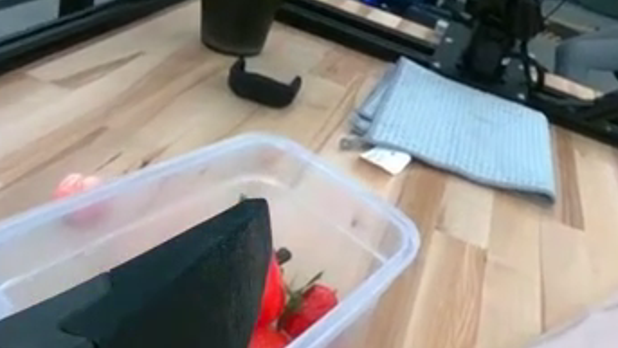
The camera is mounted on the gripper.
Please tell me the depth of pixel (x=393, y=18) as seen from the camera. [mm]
825 millimetres.
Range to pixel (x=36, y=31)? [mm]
Depth: 524 millimetres.
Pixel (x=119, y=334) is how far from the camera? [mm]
Pixel (x=119, y=334) sits about 68 millimetres away.
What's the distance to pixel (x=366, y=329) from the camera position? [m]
About 0.357 metres from the camera.
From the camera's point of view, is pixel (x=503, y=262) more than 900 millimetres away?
no
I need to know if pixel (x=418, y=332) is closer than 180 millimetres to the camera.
no
